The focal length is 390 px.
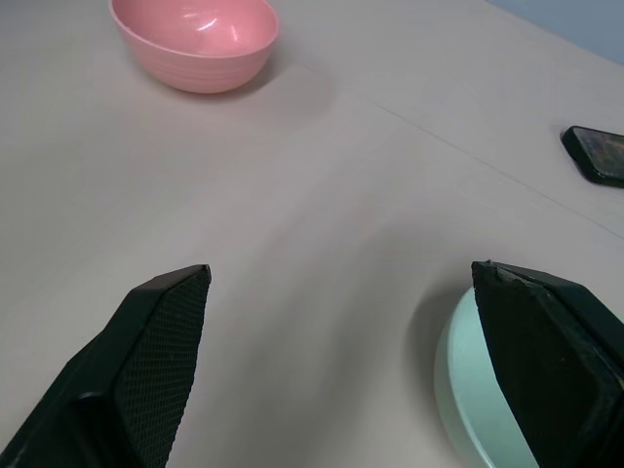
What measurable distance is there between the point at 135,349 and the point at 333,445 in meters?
0.176

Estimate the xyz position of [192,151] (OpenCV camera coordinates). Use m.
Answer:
(-0.087, -0.062, 0.293)

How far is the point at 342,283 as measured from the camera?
0.856 feet

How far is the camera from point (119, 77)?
1.036 ft

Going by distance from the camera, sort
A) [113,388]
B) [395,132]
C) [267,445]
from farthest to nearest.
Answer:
[395,132], [267,445], [113,388]

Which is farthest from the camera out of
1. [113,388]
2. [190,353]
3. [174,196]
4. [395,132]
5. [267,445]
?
[395,132]

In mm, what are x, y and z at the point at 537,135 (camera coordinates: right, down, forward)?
(258, -110, 426)

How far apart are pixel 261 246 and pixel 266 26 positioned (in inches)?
8.14

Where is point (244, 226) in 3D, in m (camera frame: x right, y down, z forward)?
(-0.043, -0.004, 0.267)

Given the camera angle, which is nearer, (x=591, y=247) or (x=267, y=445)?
(x=267, y=445)

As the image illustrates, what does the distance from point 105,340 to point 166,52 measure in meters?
0.264

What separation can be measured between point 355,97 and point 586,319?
346 millimetres

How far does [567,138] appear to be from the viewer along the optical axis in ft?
1.385

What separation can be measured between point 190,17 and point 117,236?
0.737 feet

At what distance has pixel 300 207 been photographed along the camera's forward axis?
288 mm

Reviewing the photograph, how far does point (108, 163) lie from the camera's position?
0.892 feet

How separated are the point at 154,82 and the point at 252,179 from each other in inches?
4.94

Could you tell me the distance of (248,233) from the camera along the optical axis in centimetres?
26.5

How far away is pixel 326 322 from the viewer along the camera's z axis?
24.2cm

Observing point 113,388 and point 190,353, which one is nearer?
point 113,388

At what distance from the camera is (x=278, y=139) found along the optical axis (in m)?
0.320

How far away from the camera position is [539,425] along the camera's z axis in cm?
7.0

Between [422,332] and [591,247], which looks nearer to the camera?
[422,332]
